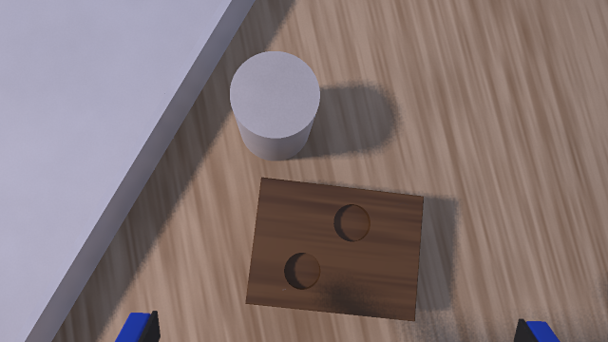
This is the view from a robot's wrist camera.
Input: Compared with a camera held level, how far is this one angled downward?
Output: 81 degrees
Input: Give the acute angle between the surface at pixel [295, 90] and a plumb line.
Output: 90 degrees
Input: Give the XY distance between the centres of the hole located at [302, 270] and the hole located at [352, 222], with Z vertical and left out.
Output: 1.2 inches
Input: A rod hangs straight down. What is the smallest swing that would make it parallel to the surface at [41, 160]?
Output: 90 degrees
